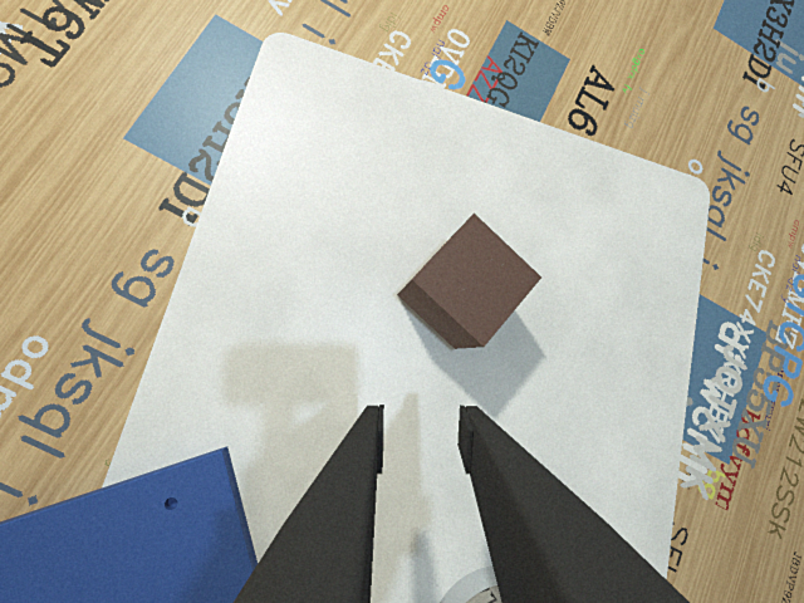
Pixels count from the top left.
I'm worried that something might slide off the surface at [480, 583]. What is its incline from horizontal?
approx. 90 degrees
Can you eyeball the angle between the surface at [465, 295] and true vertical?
approx. 90 degrees
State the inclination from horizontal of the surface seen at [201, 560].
approx. 0 degrees
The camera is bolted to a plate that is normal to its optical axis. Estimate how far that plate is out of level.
approx. 12 degrees
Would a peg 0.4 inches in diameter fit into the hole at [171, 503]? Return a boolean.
false
